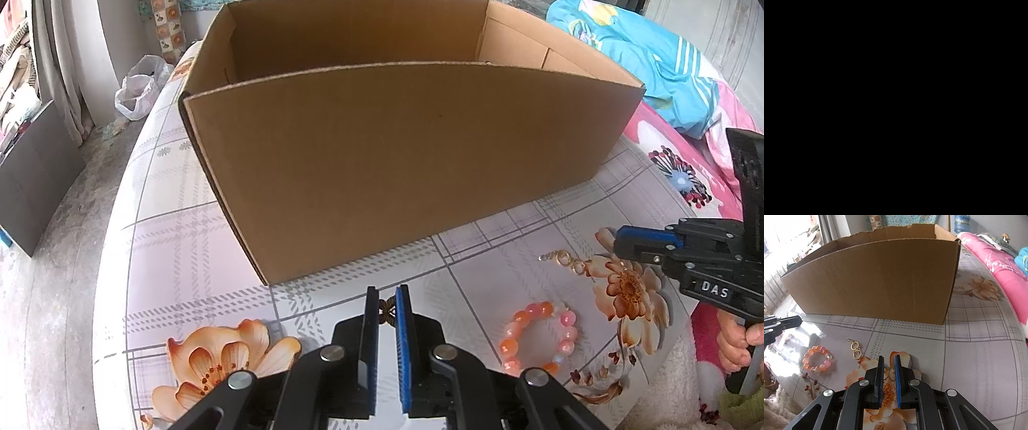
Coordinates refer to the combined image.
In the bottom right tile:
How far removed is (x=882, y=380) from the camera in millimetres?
84

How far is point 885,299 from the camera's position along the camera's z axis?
0.474 feet

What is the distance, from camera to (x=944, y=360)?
128mm

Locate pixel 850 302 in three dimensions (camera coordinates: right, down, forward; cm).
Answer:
(-6.6, -3.0, 16.4)

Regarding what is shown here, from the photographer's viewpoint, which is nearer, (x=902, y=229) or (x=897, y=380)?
(x=897, y=380)

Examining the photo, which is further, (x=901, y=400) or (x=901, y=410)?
(x=901, y=410)

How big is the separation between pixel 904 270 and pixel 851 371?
0.433 feet

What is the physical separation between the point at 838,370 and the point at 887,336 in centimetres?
8.3

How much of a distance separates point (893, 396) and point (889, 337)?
76 mm

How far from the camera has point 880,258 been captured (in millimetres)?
100

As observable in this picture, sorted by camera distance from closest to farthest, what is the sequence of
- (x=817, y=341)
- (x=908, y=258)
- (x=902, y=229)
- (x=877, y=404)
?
(x=877, y=404), (x=908, y=258), (x=817, y=341), (x=902, y=229)

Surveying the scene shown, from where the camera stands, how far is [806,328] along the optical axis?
199 millimetres

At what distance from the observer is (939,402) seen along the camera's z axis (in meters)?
0.060

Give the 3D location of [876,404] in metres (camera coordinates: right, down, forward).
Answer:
(-0.012, 0.052, 0.063)

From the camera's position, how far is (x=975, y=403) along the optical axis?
0.271 feet

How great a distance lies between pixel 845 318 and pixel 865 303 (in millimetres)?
62

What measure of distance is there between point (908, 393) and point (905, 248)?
4.44 inches

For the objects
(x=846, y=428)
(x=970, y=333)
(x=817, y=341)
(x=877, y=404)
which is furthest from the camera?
(x=817, y=341)

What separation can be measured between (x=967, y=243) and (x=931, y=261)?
61.6 cm

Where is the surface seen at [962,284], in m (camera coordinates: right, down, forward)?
(0.138, -0.079, 0.209)

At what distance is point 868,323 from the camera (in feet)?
0.595

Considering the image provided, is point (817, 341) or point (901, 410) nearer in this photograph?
point (901, 410)

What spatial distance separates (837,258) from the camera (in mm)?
103
